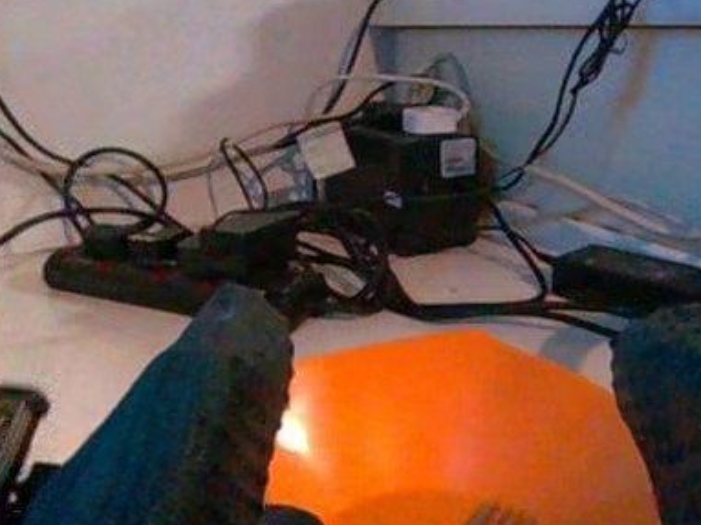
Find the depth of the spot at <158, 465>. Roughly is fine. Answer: Approximately 7 cm.
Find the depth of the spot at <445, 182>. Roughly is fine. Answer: Approximately 66 cm.
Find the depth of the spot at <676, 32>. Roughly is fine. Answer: Approximately 49 cm.
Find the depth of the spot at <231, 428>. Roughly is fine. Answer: Approximately 7 cm.
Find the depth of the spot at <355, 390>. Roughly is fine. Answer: Approximately 34 cm.
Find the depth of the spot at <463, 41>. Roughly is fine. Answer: Approximately 72 cm.
